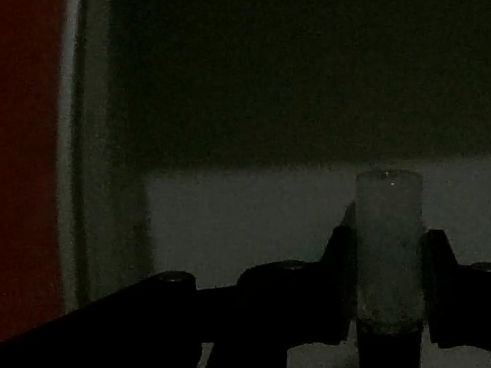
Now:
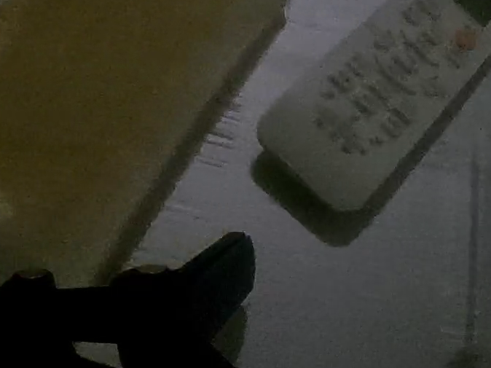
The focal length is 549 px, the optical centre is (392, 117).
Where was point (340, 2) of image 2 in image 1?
out of view
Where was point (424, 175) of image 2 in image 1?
out of view
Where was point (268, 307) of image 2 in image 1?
out of view
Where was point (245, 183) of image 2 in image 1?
out of view
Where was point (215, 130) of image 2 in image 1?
out of view
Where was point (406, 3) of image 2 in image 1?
out of view
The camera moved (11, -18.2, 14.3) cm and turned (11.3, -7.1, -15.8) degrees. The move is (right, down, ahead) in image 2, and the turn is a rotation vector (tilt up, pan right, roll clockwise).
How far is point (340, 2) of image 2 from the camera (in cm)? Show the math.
Same point in image 1: out of view, so can't triangulate
Depth by eye ≈ 22.2 cm
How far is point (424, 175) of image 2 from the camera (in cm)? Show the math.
Same point in image 1: out of view, so can't triangulate
Depth by eye ≈ 20.5 cm
